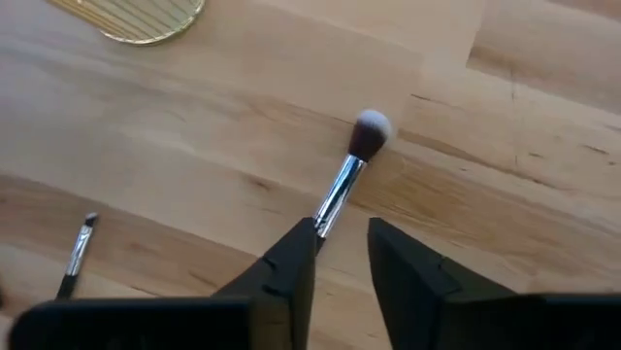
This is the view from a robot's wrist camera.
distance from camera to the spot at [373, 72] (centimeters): 16.8
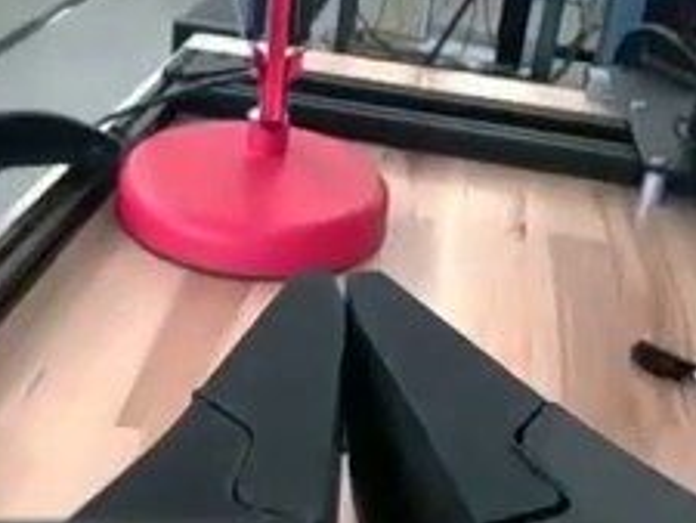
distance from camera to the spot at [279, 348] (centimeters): 8.5
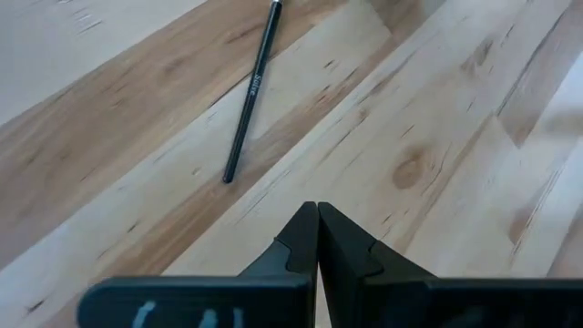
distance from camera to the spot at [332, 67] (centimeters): 17.9
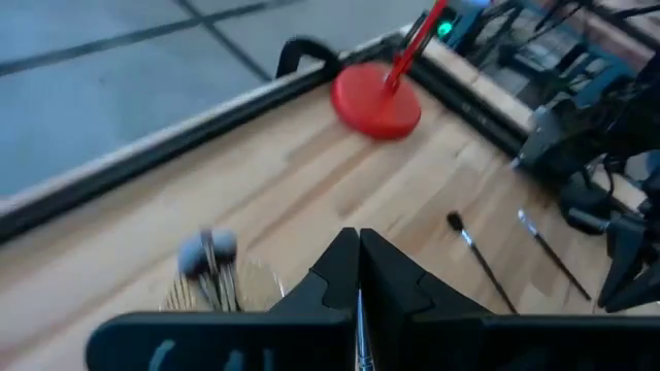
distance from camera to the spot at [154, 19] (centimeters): 181.0
